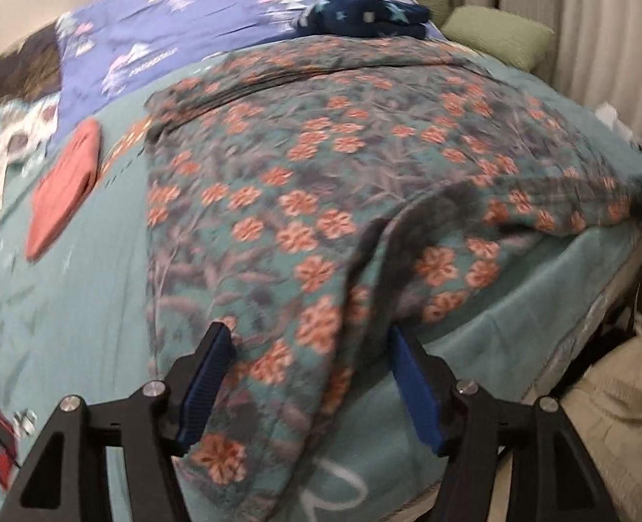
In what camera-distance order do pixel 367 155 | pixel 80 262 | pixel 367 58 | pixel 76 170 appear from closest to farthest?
pixel 367 155, pixel 80 262, pixel 367 58, pixel 76 170

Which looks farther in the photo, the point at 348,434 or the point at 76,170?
the point at 76,170

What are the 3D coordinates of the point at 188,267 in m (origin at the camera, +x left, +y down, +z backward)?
(0.068, 0.003, -0.147)

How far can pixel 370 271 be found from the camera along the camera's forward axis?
122mm

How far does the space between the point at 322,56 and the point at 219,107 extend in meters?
0.16

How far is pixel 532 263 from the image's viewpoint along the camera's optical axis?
0.441 ft

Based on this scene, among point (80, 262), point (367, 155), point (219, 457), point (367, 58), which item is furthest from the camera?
point (367, 58)

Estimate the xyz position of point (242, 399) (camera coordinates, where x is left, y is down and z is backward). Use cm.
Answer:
(2.9, 5.3, -10.4)

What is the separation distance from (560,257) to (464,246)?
70mm

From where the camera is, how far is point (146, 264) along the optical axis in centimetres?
16.0

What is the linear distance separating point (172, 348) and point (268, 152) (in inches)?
5.43

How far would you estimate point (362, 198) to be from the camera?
0.15 meters

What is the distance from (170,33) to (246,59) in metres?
0.73

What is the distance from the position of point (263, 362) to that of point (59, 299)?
0.773 ft

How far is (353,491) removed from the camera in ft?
0.29

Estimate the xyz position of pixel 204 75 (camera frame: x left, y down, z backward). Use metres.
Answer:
(0.162, -0.262, -0.348)

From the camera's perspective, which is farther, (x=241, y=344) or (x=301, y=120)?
(x=301, y=120)

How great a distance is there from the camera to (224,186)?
0.583 ft

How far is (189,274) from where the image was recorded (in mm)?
144

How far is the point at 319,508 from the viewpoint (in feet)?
0.28

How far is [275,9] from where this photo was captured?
79.6 centimetres

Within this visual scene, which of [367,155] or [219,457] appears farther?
[367,155]

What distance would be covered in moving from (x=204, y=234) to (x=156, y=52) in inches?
39.65
